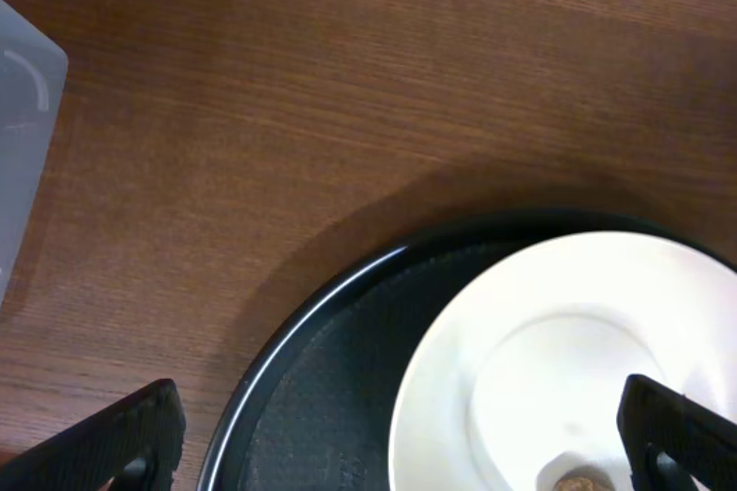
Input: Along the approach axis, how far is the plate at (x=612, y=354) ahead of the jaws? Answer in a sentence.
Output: Measured along the approach axis, the fingertips are short of the plate by 0.129 metres.
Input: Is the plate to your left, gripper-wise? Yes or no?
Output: no
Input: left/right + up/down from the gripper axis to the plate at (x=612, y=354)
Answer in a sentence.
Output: To line the gripper up with the plate at (x=612, y=354) in its own frame, it should move 0.118 metres to the right and 0.096 metres down.
